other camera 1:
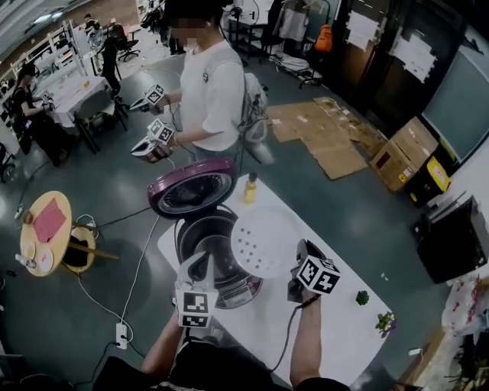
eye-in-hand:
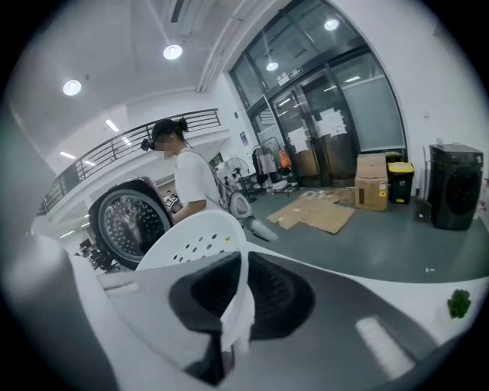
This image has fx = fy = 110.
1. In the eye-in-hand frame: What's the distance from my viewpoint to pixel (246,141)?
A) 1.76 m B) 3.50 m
B) 3.50 m
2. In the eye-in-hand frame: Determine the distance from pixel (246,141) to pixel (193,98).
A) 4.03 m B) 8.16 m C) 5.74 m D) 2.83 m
D) 2.83 m
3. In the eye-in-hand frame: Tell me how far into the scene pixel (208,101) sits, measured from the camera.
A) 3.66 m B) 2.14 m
A) 3.66 m
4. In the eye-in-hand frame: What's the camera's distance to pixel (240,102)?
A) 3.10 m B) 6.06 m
A) 3.10 m
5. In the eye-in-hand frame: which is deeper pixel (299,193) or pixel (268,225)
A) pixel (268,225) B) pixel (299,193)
B) pixel (299,193)
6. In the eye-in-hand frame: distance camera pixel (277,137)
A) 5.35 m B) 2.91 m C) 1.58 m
B) 2.91 m
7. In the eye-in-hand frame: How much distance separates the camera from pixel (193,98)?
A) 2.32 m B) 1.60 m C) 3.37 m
C) 3.37 m
